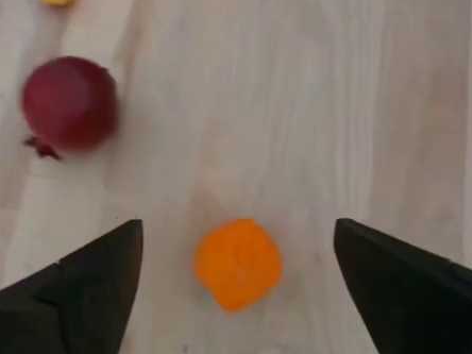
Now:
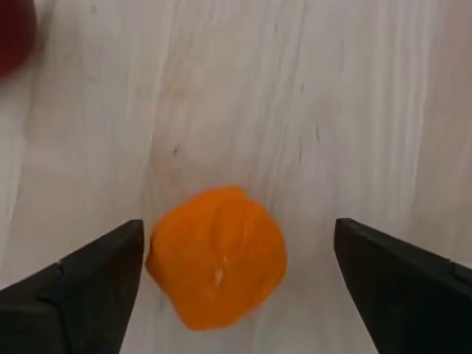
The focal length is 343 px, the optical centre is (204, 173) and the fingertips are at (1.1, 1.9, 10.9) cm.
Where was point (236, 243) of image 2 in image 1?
[249, 255]
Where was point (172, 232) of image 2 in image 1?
[209, 248]
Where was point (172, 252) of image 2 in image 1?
[210, 261]
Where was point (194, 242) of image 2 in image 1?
[223, 255]
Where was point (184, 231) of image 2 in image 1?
[216, 248]
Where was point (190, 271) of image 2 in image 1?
[222, 271]
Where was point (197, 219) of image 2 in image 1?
[224, 240]
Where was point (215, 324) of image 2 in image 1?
[237, 305]
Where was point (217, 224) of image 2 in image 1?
[237, 243]
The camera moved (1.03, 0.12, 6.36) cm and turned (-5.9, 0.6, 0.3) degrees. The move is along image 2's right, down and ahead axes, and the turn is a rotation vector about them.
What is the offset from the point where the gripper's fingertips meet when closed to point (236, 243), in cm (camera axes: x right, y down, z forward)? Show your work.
Match in image 1: (249, 255)
Lens distortion: small
Corrected for the turn = (249, 255) rotated by (5.9, -0.6, -0.3) degrees = (245, 218)
Parallax in y = 218 − 243 = -25 px
Pixels from centre = 218 − 173 = 45 px
Depth = (focal length × move down − pixels from centre × move ahead) / parallax = (343 × 0.12 − 45 × 6.36) / (-25) = (41.16 − 286.2) / (-25) = -245.04 / (-25) = 9.8 cm
Right of the camera = (x − centre x) × depth / focal length = (236 − 204) × 9.8 / 343 = 0.9 cm
Down from the camera = (y − centre y) × depth / focal length = (243 − 173) × 9.8 / 343 = 2.0 cm
Offset = (right, down, depth) − fingertips = (0.9, 2.0, 9.8) − (1.1, 1.9, 10.9) = (-0.2, 0.1, -1.1) cm
Is that point where the fingertips would close? yes
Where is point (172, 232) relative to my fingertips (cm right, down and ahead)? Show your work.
Match in image 1: (209, 248)
Lens distortion: small
Corrected for the turn = (209, 248) rotated by (5.9, -0.6, -0.3) degrees = (206, 212)
Parallax in x = 206 − 172 = 34 px
Pixels from centre = 206 − 204 = 2 px
Depth = (focal length × move right − pixels from centre × move ahead) / parallax = (343 × 1.03 − 2 × 6.36) / 34 = (353.29 − 12.72) / 34 = 340.57 / 34 = 10.0 cm
Right of the camera = (x − centre x) × depth / focal length = (172 − 204) × 10.0 / 343 = -0.9 cm
Down from the camera = (y − centre y) × depth / focal length = (232 − 173) × 10.0 / 343 = 1.7 cm
Offset = (right, down, depth) − fingertips = (-0.9, 1.7, 10.0) − (1.1, 1.9, 10.9) = (-2.0, -0.2, -0.9) cm
Is that point where the fingertips would close? yes
